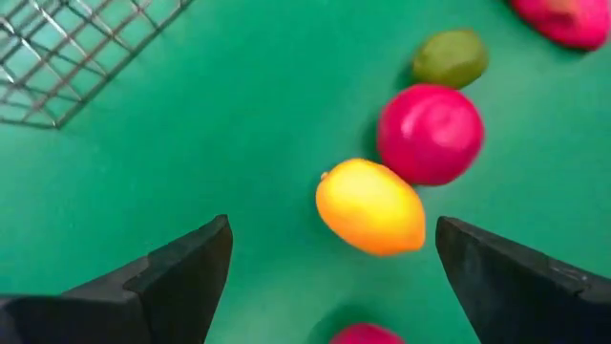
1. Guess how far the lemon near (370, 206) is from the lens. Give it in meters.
0.18 m
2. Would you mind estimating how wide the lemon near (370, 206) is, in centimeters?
5 cm
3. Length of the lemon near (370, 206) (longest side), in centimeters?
8 cm
